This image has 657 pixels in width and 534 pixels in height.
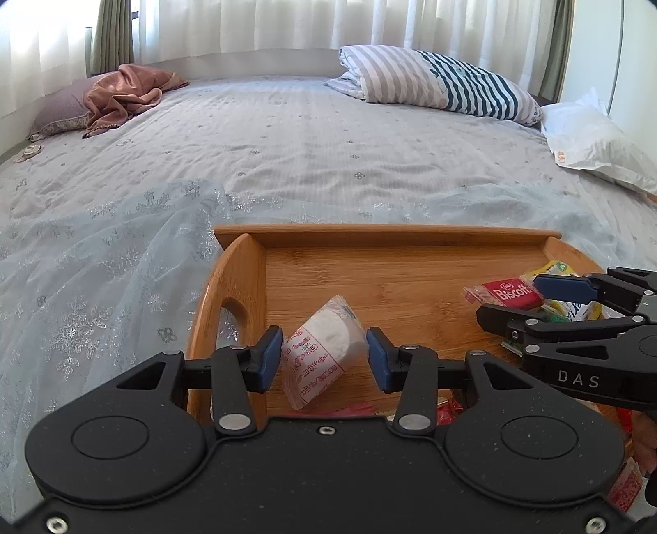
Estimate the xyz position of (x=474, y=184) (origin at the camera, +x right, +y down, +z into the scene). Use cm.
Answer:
(21.5, -10.9, 40.2)

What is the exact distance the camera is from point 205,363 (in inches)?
3.71

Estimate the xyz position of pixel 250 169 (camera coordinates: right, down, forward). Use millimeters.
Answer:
(-102, -119, 386)

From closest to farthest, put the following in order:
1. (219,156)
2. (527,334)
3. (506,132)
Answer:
1. (527,334)
2. (219,156)
3. (506,132)

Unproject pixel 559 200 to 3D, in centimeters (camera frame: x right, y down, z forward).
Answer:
(42.0, -10.6, 42.9)

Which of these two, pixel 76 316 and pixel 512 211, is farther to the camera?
pixel 512 211

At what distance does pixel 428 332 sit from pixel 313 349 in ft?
0.298

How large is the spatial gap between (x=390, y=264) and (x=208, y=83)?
4.129 ft

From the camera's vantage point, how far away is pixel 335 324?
15.1 centimetres

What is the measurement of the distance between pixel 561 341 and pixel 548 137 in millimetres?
1169

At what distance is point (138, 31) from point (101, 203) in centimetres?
130.8

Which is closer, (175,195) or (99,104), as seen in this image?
(175,195)

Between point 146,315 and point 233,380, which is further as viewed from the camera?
point 146,315

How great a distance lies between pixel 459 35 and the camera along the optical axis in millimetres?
1118

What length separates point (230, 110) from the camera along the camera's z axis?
680 millimetres

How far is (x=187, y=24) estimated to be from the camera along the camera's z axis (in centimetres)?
99.3

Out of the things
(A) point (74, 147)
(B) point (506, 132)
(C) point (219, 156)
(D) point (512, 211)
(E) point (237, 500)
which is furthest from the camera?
(B) point (506, 132)

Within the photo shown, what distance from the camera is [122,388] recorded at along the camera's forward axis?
2.65 inches

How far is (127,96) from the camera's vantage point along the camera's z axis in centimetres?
64.9

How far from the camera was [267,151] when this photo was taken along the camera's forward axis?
442 millimetres

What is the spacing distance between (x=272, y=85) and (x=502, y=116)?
0.910 meters

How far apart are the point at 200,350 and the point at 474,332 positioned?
6.94 inches

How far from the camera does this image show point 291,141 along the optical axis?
1.596 feet
